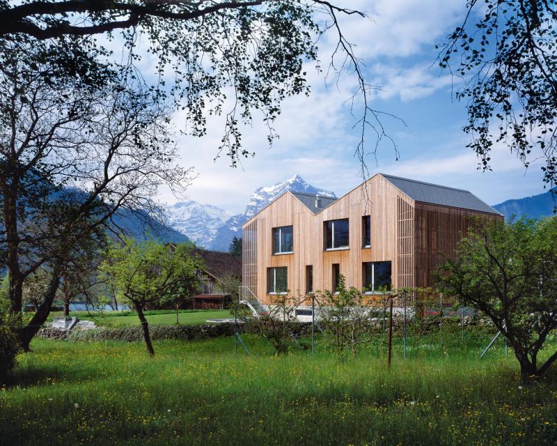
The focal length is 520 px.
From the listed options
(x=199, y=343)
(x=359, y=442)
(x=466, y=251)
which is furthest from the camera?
(x=199, y=343)

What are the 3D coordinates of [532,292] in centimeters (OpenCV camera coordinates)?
(528, 144, 1085)

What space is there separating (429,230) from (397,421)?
19921 millimetres

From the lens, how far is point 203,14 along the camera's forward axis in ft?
27.5

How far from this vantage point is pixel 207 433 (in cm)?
698

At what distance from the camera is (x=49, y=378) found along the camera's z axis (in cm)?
1268

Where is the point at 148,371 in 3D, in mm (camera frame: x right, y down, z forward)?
(-3219, 3668, 12977)

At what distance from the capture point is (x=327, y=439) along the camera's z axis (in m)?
6.51

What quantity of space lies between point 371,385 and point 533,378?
3468 millimetres

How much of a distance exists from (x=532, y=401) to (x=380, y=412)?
2.84 meters

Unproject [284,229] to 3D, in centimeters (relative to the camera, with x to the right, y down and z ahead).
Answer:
(37, 42, 3312)

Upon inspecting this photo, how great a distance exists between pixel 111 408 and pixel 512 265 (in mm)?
8350

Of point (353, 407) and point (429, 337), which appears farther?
point (429, 337)

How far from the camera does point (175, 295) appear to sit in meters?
20.0

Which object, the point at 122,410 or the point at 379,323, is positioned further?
the point at 379,323

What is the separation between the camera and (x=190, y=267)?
61.6 ft

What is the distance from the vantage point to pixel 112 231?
1481cm

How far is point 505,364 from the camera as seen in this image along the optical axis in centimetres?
1209

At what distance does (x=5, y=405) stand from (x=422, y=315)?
42.4ft

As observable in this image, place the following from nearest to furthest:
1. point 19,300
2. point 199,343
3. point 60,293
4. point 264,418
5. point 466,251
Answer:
point 264,418
point 466,251
point 19,300
point 199,343
point 60,293

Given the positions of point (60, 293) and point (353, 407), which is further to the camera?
point (60, 293)

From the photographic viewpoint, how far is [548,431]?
269 inches

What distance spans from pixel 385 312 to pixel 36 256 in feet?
32.0
